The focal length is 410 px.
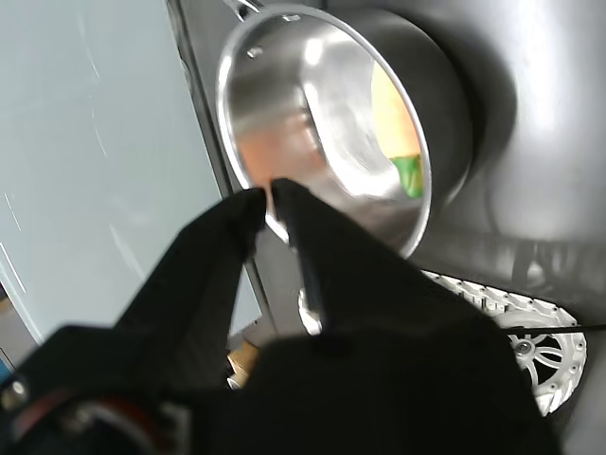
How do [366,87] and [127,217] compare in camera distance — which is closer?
[366,87]

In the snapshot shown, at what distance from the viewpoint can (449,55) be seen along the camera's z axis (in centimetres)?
27.0

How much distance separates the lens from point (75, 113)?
45.6 centimetres

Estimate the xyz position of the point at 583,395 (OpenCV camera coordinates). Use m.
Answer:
(0.293, 0.167, 0.287)

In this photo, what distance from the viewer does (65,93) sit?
44.3cm

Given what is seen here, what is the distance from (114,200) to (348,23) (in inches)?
16.52

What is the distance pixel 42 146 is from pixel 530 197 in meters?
0.54

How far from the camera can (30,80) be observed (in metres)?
0.41

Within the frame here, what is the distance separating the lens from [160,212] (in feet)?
1.85

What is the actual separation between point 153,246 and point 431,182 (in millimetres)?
444

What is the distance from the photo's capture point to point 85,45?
1.457ft

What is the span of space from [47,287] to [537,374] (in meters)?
0.56

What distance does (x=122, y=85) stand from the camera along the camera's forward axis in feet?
1.60

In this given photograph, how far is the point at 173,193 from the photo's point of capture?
57.2cm

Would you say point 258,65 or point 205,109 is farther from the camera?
point 205,109

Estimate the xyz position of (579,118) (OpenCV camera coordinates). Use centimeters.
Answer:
(20.0, -7.8, 21.4)

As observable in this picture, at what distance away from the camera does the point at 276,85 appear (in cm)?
37.0

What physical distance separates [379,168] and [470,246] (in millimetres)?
113

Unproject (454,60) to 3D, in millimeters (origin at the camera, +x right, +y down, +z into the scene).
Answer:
(123, -130, 270)

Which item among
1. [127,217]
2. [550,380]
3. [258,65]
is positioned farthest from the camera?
[127,217]

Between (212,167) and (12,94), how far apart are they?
332 millimetres

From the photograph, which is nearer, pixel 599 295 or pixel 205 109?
pixel 599 295

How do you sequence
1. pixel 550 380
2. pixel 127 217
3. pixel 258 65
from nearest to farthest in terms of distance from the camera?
pixel 550 380 < pixel 258 65 < pixel 127 217
